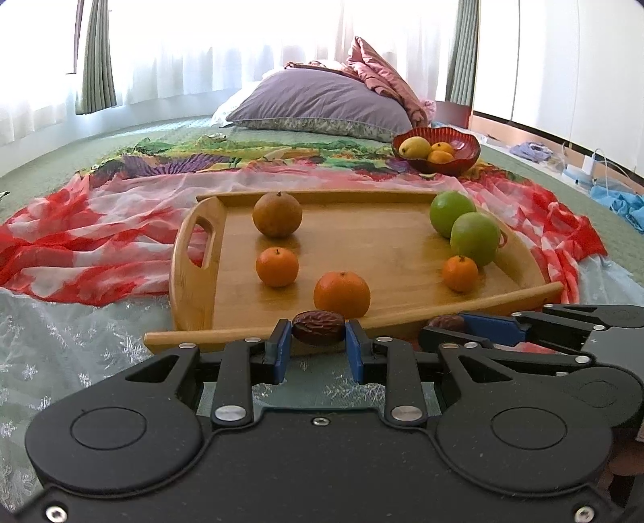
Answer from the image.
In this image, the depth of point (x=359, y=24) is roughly 1.347 meters.
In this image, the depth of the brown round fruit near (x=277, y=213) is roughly 0.296 meters.
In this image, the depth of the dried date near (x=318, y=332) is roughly 0.150 meters.
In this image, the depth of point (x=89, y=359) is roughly 0.164 meters.
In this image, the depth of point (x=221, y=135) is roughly 0.810 meters.
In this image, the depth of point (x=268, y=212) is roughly 0.294 meters.
